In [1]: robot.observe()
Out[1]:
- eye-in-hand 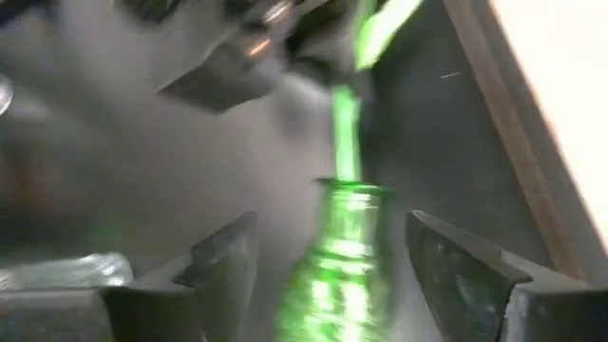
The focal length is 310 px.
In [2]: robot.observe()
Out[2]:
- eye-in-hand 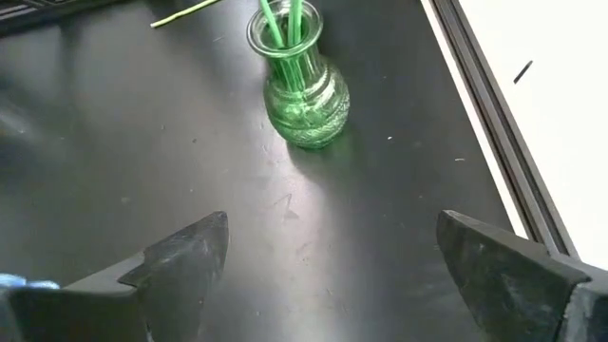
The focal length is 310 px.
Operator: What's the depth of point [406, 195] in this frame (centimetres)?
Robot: 28.0 cm.
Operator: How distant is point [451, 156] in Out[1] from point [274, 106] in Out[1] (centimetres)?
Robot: 15.7 cm.
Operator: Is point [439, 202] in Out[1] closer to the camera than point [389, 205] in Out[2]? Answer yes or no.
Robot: Yes.
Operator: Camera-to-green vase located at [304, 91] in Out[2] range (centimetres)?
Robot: 23.9 cm.
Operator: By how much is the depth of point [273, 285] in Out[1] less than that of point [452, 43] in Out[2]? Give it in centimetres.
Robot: 6.3 cm.
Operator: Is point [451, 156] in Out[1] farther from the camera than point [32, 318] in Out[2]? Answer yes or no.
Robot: Yes.
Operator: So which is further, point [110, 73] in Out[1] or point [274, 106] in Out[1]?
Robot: Point [110, 73] in Out[1].
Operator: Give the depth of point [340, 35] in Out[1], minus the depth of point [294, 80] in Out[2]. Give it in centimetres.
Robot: -6.3 cm.
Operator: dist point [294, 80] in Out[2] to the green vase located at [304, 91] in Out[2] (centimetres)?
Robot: 1.4 cm.
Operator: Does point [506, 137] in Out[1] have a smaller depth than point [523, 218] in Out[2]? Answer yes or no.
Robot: Yes.
